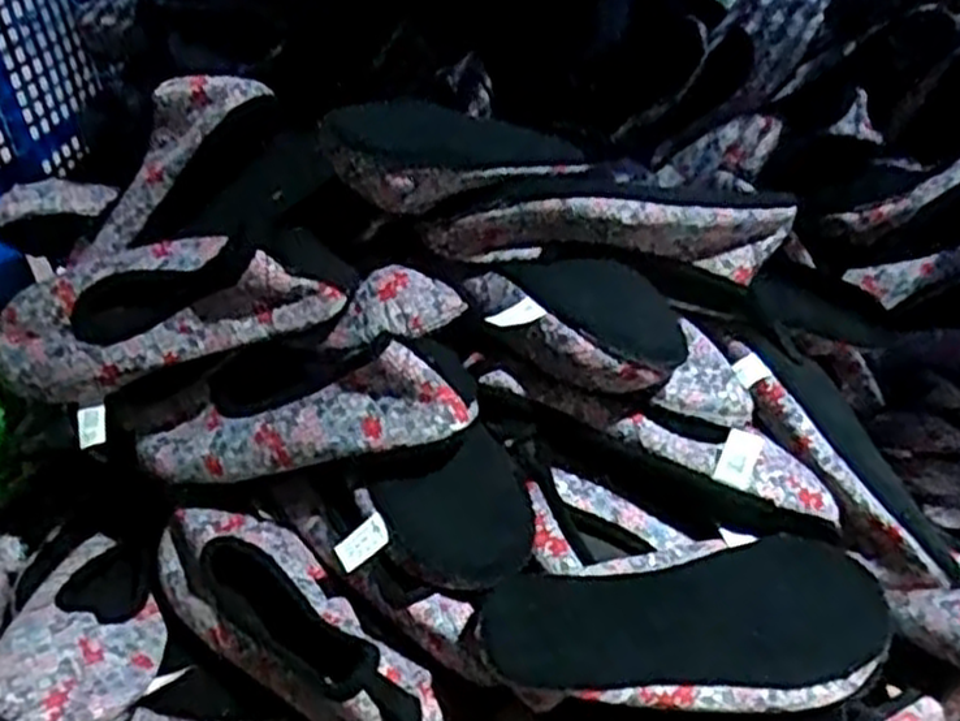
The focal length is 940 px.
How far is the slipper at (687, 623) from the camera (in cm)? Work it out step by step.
Opposite edges: (485, 656), (884, 599)
Real span across the view ≈ 23.4 cm
Span in the image = √((884 − 485)² + (656 − 599)²) = 403 px
Distance = focal length × real span / span in the image = 940 × 23.4 / 403 = 54.6 cm
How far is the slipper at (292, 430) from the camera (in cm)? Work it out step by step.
Opposite edges: (139, 462), (475, 394)
Real span across the view ≈ 21.9 cm
Span in the image = √((475 − 139)² + (462 − 394)²) = 343 px
Distance = focal length × real span / span in the image = 940 × 21.9 / 343 = 60.0 cm
